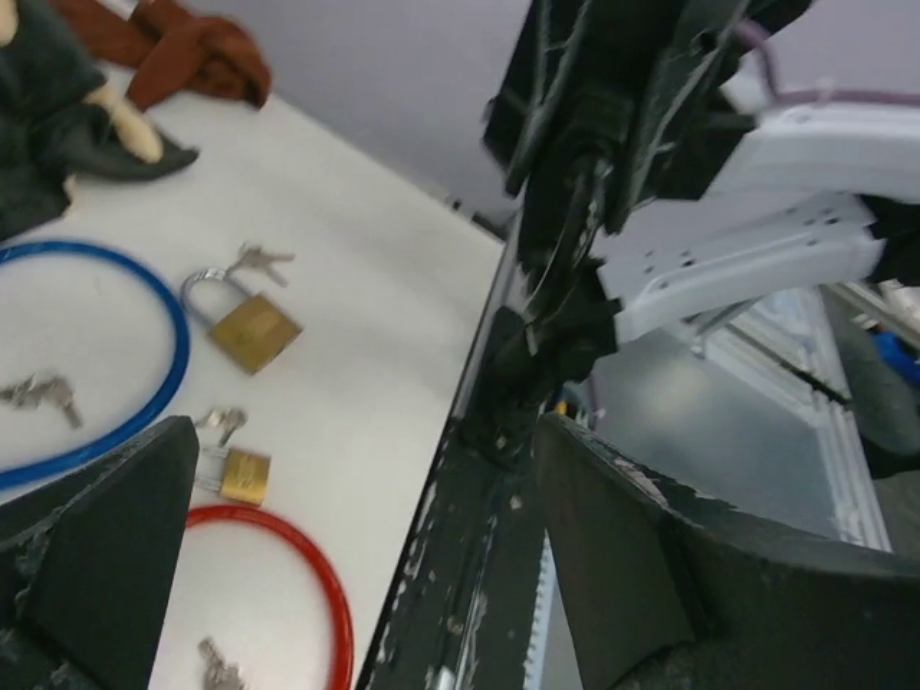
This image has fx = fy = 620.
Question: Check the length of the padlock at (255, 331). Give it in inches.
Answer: 4.0 in

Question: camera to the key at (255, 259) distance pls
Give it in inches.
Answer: 22.4 in

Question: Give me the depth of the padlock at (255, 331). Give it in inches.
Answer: 20.1 in

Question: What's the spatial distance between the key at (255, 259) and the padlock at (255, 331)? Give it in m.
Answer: 0.090 m

